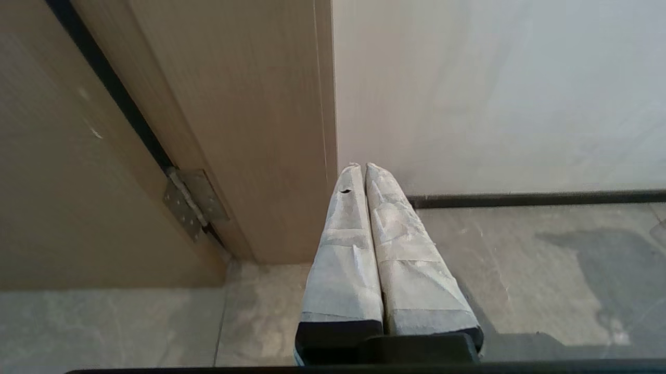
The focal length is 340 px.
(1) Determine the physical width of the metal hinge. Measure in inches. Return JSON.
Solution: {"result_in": 2.9}
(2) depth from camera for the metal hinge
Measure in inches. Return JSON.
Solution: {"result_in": 23.1}
